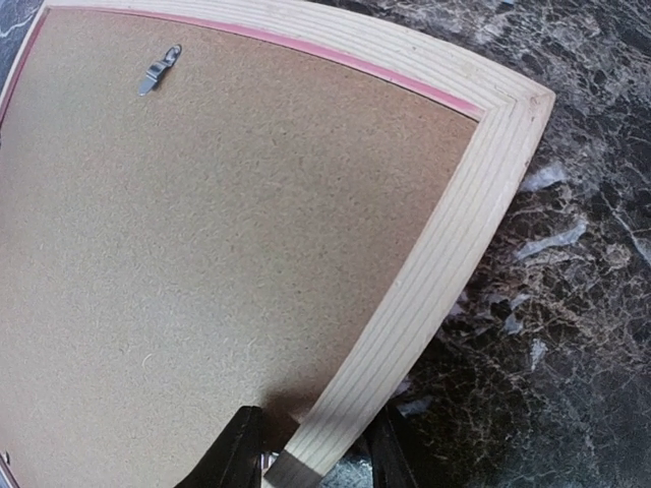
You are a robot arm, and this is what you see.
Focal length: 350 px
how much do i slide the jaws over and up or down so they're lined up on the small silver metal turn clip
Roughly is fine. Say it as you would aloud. left by sixty-five millimetres / up by ninety-nine millimetres
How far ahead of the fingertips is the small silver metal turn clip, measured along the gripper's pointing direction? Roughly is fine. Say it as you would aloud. seventy-five millimetres
